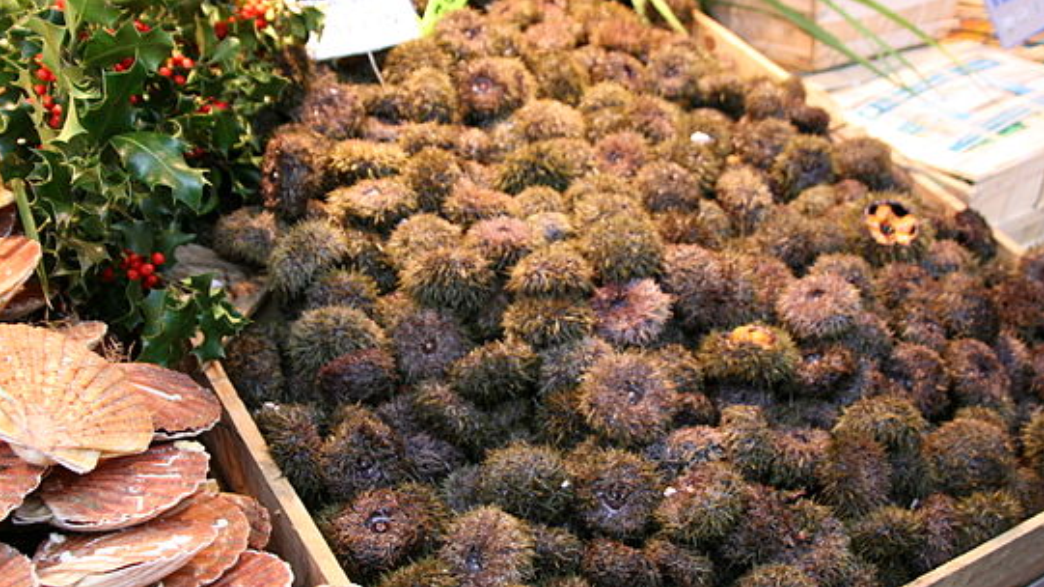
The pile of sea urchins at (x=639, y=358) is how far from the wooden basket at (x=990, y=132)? 50.9cm
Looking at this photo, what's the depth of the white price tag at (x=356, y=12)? 115.9cm
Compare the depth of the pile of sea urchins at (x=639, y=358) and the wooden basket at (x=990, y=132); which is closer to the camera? the pile of sea urchins
